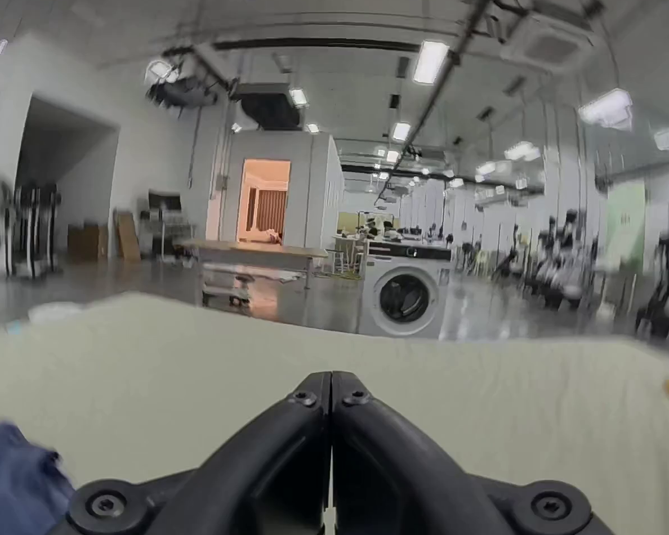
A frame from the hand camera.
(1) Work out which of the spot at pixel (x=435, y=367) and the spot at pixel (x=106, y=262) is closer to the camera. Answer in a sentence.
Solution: The spot at pixel (x=435, y=367) is closer.
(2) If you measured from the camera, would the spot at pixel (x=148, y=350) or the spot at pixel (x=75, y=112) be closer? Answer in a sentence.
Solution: The spot at pixel (x=148, y=350) is closest.
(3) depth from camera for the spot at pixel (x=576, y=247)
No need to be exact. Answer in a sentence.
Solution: I'd estimate 13 feet.
